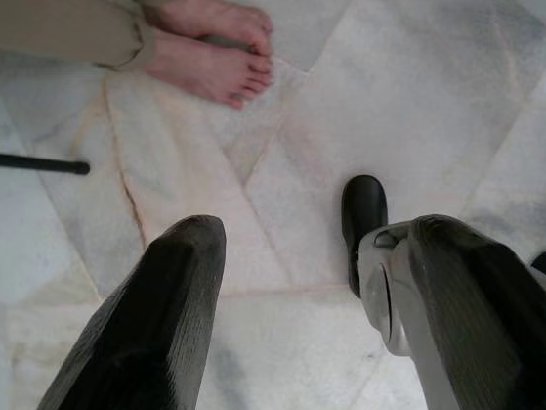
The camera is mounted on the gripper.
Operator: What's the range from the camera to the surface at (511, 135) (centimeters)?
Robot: 61.4 centimeters
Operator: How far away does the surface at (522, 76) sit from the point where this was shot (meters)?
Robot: 0.608 meters
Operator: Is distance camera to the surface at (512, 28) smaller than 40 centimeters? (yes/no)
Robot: no
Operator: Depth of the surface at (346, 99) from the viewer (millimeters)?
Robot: 643 millimeters
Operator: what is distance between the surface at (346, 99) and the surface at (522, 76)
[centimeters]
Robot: 27.9 centimeters
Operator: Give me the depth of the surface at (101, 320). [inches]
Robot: 2.4 inches
